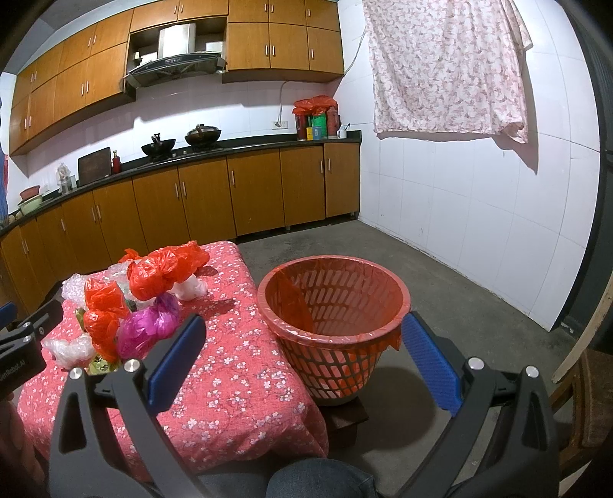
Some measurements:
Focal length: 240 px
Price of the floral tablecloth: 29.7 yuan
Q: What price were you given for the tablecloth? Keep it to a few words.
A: 29.7 yuan
Q: So which is further, the dark low stand seen at (345, 418) or the red lattice basket seen at (333, 307)?
A: The red lattice basket
Q: How far does the camera sit from point (263, 205)?
A: Approximately 184 centimeters
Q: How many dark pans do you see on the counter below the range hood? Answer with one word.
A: Two
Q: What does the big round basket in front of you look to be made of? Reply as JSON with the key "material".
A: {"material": "plastic"}
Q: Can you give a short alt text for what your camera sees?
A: Kitchen with bags on a floral-covered table
Q: How far away from the viewer does point (409, 215) sit?
A: Approximately 160 centimeters
Q: What distance is point (361, 363) from the camera at?
A: Approximately 36 centimeters
